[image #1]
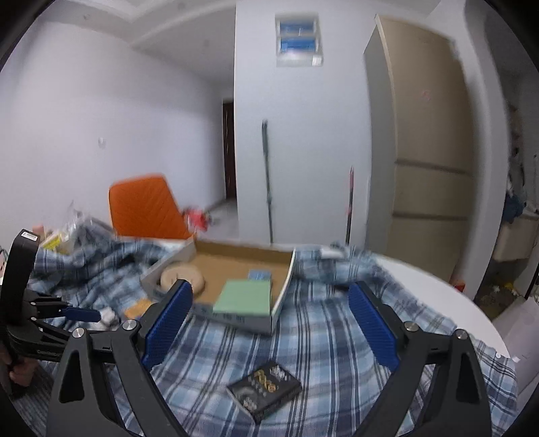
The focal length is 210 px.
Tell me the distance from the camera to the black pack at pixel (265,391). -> About 0.15 meters
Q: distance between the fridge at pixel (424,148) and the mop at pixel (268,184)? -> About 1.03 meters
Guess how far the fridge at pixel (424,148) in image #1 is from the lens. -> About 0.71 meters
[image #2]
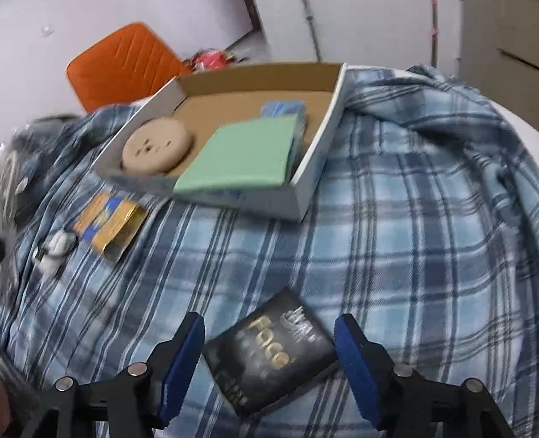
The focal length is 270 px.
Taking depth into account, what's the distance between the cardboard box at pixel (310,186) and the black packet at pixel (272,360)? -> About 0.12 meters
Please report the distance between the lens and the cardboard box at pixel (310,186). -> About 0.18 meters
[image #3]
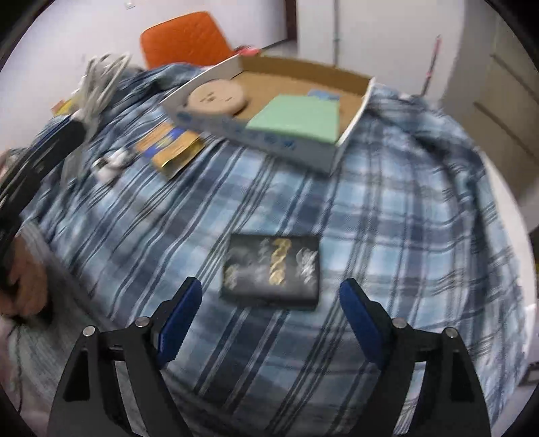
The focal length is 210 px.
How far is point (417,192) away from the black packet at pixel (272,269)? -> About 0.17 meters
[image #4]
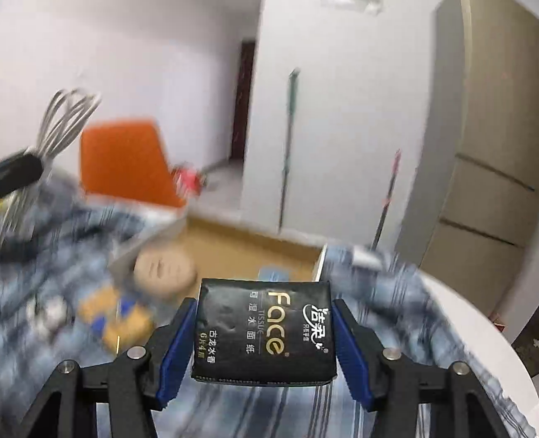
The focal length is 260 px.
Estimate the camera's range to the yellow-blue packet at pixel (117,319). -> About 0.22 meters
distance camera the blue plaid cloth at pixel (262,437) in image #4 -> About 0.15 meters
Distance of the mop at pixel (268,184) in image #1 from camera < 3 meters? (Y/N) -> Y
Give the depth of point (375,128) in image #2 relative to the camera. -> About 0.23 meters
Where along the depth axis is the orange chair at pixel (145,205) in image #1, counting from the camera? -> About 0.91 meters
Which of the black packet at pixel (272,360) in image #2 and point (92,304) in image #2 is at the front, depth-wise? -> The black packet at pixel (272,360) in image #2
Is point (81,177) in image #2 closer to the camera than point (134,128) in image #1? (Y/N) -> Y
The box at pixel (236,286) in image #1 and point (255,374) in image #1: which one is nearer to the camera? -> Point (255,374) in image #1
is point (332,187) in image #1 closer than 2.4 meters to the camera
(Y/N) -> Y
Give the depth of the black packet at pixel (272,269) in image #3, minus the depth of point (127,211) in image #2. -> -0.08 meters
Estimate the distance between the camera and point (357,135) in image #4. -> About 1.24 meters
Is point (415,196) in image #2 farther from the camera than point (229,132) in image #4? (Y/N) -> N
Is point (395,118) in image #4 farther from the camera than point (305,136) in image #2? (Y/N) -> Y
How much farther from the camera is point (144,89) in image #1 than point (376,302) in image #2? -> 1.55 meters
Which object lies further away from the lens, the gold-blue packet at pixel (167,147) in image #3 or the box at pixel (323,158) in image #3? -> The gold-blue packet
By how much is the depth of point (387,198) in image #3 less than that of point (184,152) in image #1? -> 2.62 meters
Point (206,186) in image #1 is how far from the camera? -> About 3.57 meters
